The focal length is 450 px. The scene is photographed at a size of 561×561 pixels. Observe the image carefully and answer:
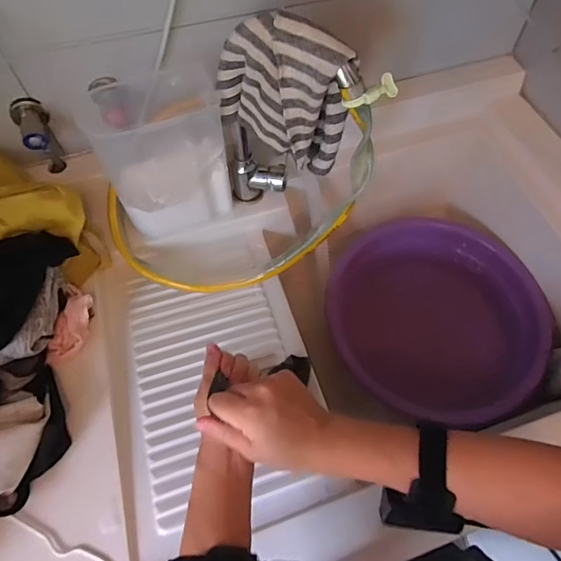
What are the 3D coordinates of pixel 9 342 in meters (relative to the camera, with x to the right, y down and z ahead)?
(-0.299, 0.068, 0.517)

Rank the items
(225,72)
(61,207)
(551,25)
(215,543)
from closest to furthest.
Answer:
(215,543)
(225,72)
(61,207)
(551,25)

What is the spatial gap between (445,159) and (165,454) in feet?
2.190

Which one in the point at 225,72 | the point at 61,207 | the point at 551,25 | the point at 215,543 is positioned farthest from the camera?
the point at 551,25

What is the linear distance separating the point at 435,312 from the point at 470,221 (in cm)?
20.3

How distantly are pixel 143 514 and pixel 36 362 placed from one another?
21.2cm

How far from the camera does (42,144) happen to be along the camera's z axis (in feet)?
1.936

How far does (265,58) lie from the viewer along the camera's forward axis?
45.1 centimetres

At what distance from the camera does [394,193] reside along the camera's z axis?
2.940 feet

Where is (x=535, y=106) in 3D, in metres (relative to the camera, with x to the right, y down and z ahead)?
(0.443, -0.301, 0.746)

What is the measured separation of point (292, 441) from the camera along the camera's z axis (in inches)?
15.51

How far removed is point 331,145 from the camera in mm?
522

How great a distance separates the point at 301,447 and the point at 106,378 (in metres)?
0.295

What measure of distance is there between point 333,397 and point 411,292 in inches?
9.22

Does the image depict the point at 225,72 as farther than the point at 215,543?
Yes

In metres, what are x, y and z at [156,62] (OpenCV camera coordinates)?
(-0.167, -0.294, 0.596)

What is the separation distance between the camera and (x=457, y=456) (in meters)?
0.368

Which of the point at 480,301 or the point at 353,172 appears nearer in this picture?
the point at 353,172

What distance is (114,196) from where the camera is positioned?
643 millimetres

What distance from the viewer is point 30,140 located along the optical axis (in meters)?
0.581

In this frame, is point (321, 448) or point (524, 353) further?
point (524, 353)

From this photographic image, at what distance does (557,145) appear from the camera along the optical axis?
27.96 inches
